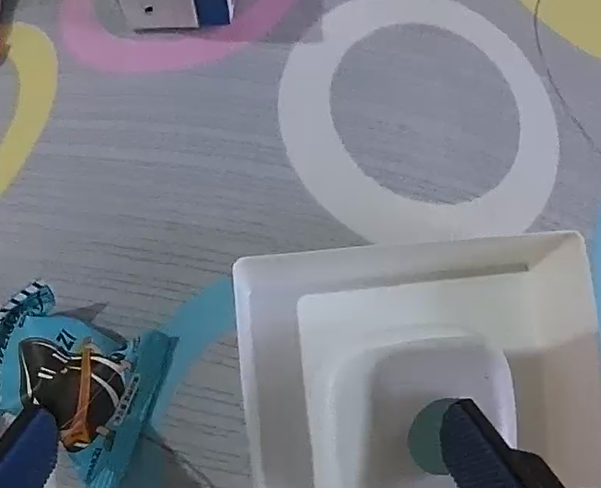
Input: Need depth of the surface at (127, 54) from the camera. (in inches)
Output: 6.2 inches
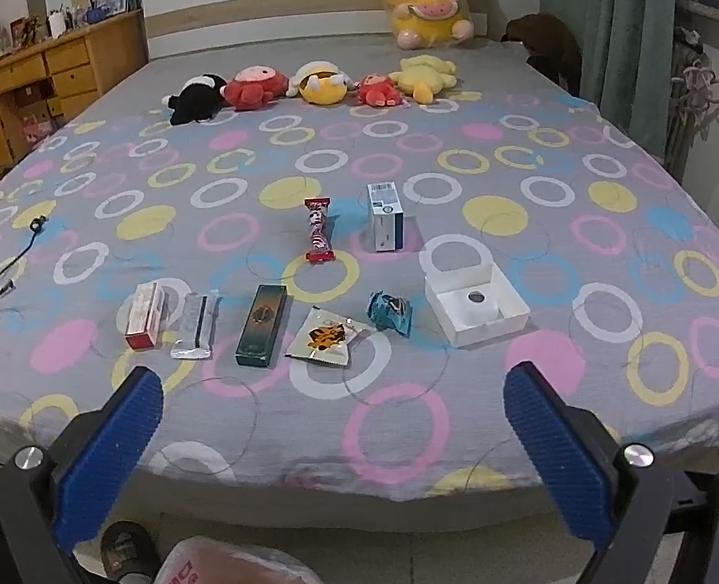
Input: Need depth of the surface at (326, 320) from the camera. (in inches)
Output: 19.6 inches
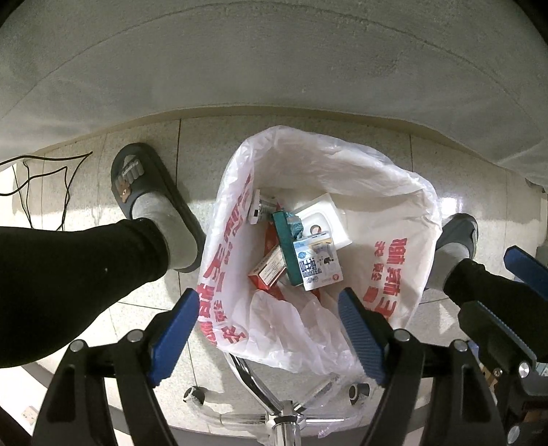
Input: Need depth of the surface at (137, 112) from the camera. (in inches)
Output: 6.7 inches
